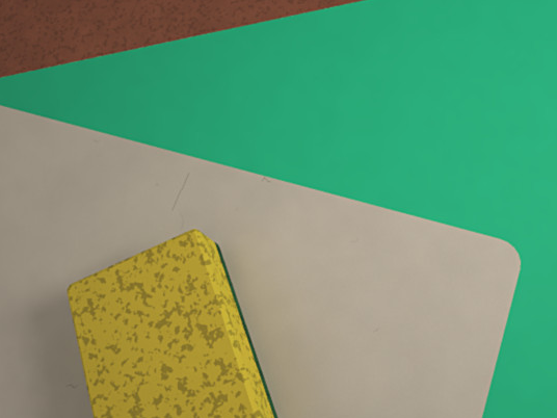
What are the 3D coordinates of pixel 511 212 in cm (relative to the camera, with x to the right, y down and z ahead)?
(11.1, 0.2, 24.8)

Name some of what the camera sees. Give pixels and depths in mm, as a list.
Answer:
- sponge [174, 361]: 233 mm

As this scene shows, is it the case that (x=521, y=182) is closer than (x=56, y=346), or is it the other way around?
(x=521, y=182)

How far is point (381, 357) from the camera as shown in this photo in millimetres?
241

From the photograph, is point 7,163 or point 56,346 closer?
point 56,346

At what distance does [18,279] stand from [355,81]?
0.731 ft

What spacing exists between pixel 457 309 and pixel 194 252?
0.410ft

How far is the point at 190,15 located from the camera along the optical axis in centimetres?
113.8

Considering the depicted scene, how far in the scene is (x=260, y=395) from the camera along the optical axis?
0.231 metres

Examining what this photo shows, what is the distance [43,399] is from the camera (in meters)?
0.274

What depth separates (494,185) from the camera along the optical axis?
25.4 cm

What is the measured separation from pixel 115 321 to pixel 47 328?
0.218 feet

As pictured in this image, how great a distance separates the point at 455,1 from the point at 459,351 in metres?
0.189

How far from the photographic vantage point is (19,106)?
1.129ft

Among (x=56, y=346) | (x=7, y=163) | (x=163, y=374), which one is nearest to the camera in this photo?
(x=163, y=374)

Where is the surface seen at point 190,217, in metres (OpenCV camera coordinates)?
(-0.048, 0.005, 0.288)

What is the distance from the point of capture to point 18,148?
1.091 feet

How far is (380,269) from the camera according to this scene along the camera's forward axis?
0.254 m
